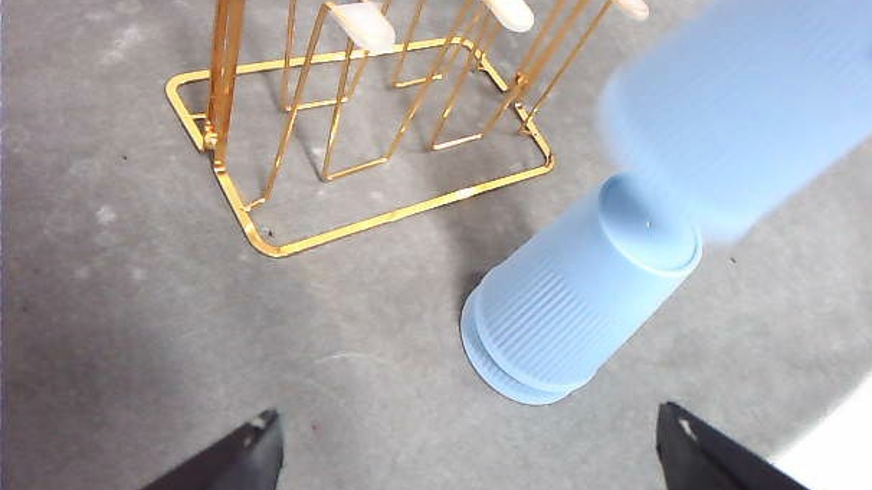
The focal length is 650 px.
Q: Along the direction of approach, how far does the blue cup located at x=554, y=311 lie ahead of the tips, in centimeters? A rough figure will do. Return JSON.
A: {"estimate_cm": 18}
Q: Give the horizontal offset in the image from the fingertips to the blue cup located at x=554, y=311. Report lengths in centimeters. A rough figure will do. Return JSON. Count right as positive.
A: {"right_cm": 4}
